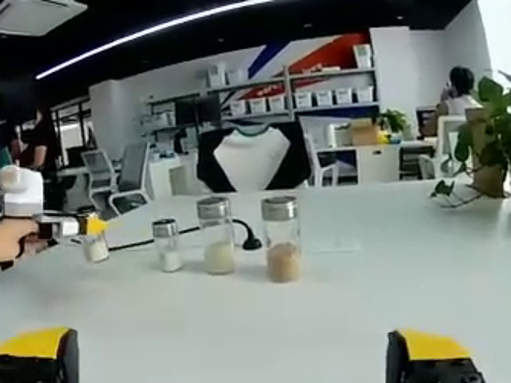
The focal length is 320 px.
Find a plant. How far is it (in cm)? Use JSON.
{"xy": [393, 121], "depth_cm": 283.3}
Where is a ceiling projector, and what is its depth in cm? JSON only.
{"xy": [43, 5], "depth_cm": 232.6}
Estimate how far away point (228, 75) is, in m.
5.317
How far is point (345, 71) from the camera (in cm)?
455.6
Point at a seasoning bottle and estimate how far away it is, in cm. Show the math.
Location: (282, 219)
Endpoints: (278, 196), (286, 280)
Size in the image = √((286 − 278)² + (280 − 196)²) = 84 px
Real size ≈ 12.5 cm
Depth = focal length × real size / size in the image = 320 × 12.5 / 84 = 47.6 cm
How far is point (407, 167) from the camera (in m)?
2.680
